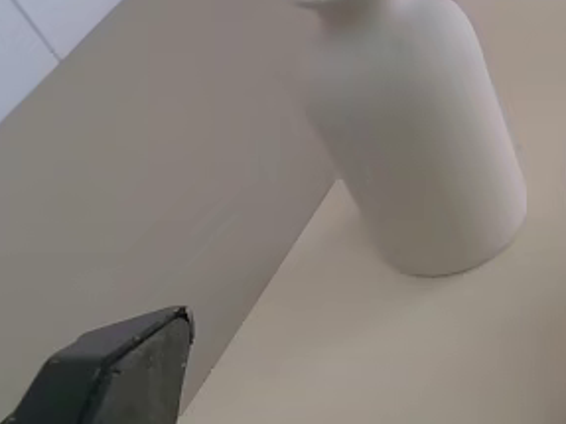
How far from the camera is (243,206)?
1.495 feet

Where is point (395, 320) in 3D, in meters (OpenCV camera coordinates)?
(0.051, 0.049, 0.342)

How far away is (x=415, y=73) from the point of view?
0.943 ft

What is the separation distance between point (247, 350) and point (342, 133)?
4.86 inches

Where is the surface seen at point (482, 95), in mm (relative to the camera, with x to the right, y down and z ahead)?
(81, -47, 311)

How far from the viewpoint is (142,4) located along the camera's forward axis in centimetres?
76.9

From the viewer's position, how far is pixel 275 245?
1.373ft

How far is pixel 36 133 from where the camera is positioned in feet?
2.172

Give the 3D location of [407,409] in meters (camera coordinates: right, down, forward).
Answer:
(0.050, 0.080, 0.304)

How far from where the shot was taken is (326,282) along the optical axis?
1.241 feet

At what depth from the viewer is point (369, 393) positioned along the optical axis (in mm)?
318

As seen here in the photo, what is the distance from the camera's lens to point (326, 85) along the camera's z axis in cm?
30.0

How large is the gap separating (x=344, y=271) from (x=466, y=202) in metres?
0.082

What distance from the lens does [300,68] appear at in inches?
12.31
